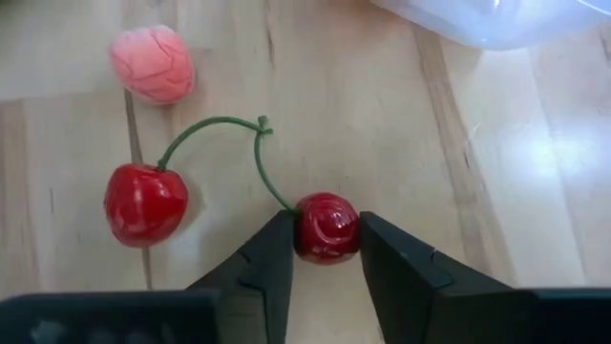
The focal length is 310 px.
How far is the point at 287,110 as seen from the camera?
0.12m

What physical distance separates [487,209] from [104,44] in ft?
0.55

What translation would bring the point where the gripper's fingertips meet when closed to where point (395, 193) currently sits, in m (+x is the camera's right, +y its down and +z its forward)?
(0.027, -0.010, 0.017)

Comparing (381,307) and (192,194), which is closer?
(381,307)

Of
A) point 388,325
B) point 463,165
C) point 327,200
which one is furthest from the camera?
point 463,165

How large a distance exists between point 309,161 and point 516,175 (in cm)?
9.4

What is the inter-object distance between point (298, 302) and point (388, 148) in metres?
0.07

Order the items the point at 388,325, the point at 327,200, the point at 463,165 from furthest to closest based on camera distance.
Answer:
the point at 463,165 → the point at 327,200 → the point at 388,325

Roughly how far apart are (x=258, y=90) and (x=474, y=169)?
9.7 cm

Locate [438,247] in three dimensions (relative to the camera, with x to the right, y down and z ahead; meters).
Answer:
(0.055, 0.031, 0.127)

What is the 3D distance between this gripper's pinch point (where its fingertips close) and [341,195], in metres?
0.02

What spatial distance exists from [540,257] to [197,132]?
6.04 inches

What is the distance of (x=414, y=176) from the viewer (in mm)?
129

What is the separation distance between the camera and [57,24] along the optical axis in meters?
0.11

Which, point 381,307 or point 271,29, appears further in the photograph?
point 271,29

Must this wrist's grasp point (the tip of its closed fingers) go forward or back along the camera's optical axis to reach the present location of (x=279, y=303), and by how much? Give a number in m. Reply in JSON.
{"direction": "back", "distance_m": 0.036}

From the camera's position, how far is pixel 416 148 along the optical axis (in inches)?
5.14

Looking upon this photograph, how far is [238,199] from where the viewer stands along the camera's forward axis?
0.380 ft

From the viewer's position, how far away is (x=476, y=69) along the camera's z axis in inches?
5.56

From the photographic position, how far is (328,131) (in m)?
0.12

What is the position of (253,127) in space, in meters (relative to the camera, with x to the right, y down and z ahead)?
(-0.020, -0.017, 0.120)

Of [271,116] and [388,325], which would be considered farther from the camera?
[271,116]

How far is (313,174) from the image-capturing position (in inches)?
4.80

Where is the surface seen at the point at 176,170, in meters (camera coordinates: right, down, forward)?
(-0.047, -0.001, 0.113)

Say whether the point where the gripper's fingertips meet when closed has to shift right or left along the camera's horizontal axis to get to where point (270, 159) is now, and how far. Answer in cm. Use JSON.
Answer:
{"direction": "left", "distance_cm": 2.3}

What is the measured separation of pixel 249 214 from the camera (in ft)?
0.38

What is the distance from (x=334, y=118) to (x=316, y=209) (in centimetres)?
4.2
